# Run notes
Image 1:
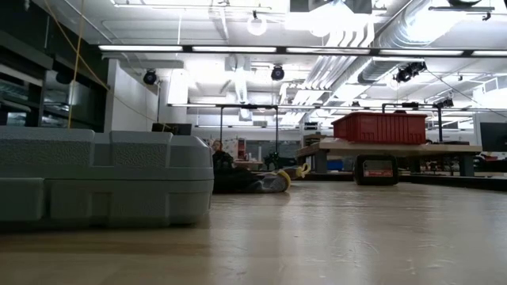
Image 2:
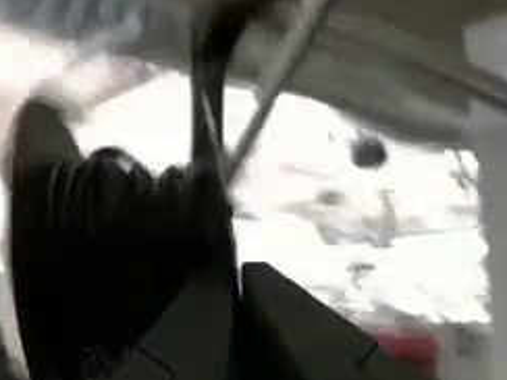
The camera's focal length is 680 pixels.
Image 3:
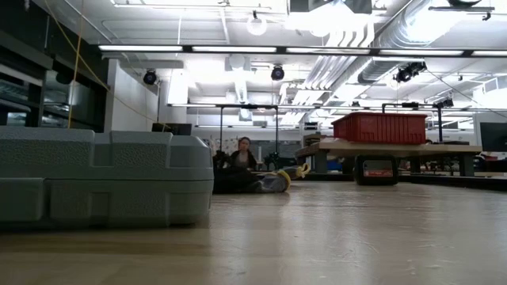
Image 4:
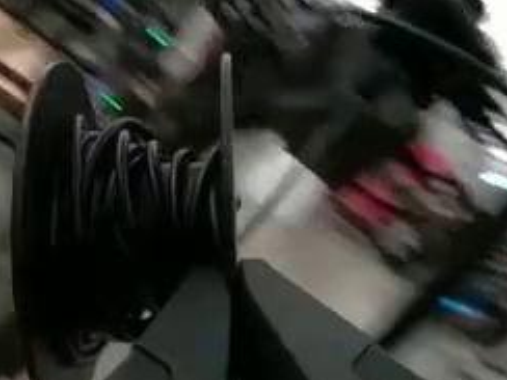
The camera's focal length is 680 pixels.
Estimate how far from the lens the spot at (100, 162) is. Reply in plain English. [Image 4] Roughly 0.4 feet.
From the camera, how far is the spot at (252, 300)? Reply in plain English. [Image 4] 0.3 feet or so.
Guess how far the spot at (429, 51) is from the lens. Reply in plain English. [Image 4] 1.3 feet, roughly.
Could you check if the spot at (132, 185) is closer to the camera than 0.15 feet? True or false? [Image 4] false
